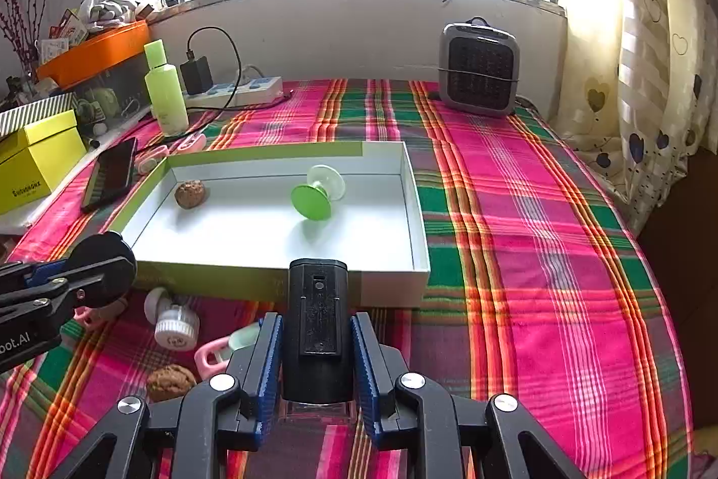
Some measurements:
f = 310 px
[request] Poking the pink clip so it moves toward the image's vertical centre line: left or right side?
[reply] left
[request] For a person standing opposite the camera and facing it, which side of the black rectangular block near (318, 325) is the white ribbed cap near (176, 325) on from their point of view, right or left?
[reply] right
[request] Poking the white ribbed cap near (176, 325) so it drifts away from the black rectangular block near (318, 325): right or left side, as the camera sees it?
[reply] right
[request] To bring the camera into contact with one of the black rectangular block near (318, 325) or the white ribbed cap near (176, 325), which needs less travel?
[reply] the black rectangular block
